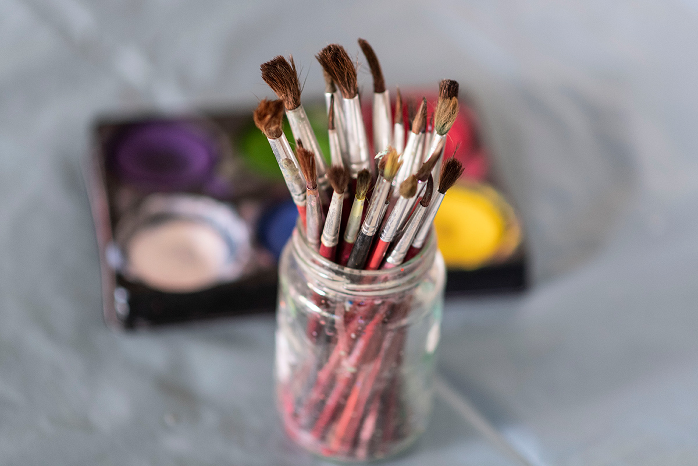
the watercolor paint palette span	25.3 cm
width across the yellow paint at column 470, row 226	4.8 cm
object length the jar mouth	5.5 cm
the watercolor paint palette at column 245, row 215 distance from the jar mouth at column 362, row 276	21.1 cm
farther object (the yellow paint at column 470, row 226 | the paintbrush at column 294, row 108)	the yellow paint
